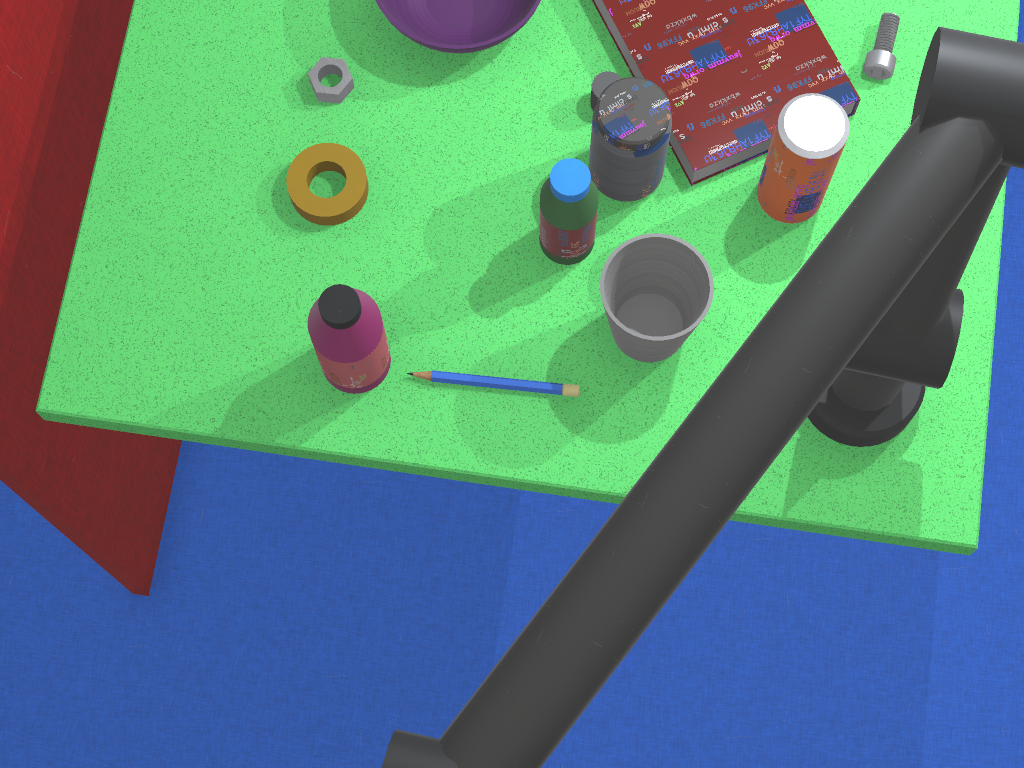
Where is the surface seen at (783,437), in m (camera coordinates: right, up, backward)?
(0.154, -0.030, -1.011)

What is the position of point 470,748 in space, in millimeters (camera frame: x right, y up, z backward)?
(-23, -199, -977)

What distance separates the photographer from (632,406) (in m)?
1.393

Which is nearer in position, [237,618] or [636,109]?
[636,109]

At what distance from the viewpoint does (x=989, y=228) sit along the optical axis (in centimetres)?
143.4

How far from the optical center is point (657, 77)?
4.736 feet

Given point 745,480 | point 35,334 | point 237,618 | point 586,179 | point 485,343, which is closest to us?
point 745,480

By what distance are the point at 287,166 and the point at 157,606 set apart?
88.1 centimetres

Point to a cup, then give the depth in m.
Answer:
[655, 294], 1.416 m

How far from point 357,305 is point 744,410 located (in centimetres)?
37.4

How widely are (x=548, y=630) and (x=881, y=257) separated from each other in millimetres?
282

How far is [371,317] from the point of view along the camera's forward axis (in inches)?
51.43

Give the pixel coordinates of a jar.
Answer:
(629, 139)

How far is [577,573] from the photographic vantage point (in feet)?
3.282

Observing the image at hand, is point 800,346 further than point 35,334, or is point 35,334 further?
point 35,334

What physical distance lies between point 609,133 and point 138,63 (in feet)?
1.366

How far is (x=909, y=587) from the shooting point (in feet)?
7.125

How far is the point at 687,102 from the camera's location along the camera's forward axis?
4.714 feet

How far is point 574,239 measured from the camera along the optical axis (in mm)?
1377
